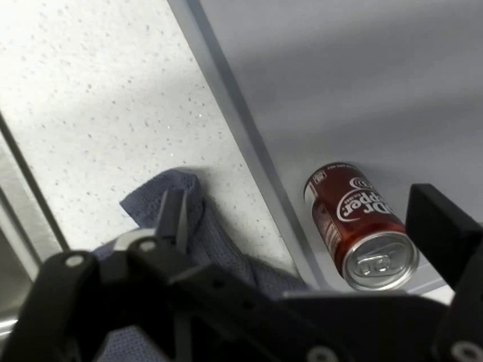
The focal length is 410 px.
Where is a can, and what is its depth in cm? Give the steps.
Location: (372, 249)
Edges: (326, 245), (392, 209)
Apparent size = √((392 - 326)² + (245 - 209)²) = 75 px
Physical size ≈ 5.2 cm
Distance from the camera = focal length × physical size / apparent size = 410 × 5.2 / 75 = 28.4 cm
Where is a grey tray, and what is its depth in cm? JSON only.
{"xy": [387, 64], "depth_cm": 33.0}
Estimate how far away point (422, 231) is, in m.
0.150
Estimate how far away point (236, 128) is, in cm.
33.9
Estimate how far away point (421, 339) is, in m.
0.084
